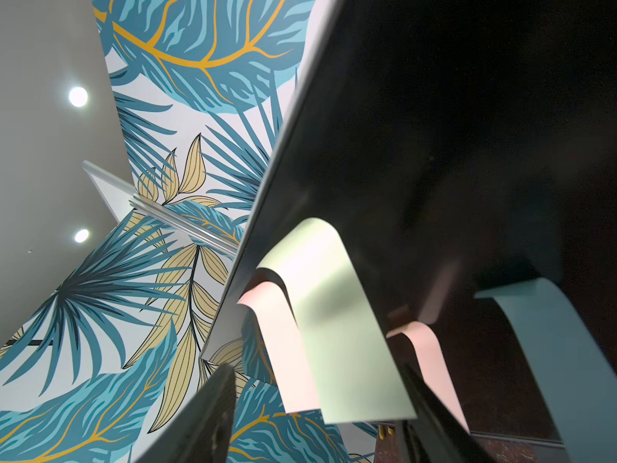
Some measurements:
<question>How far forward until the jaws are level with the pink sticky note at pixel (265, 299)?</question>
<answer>6.2 centimeters.</answer>
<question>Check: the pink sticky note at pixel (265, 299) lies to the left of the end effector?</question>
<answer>Yes.</answer>
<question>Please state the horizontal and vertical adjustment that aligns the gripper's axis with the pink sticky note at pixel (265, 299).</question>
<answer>3.0 centimeters left; 2.1 centimeters down.</answer>
